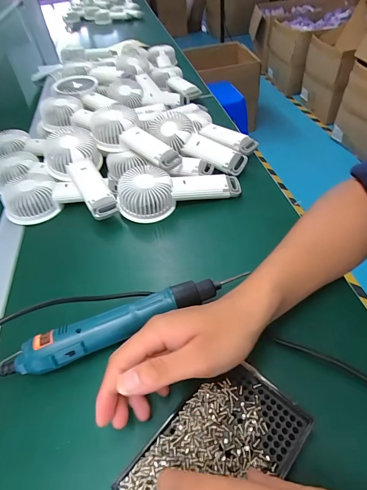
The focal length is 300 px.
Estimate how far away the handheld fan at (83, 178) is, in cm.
45.9
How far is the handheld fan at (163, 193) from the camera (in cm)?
44.9
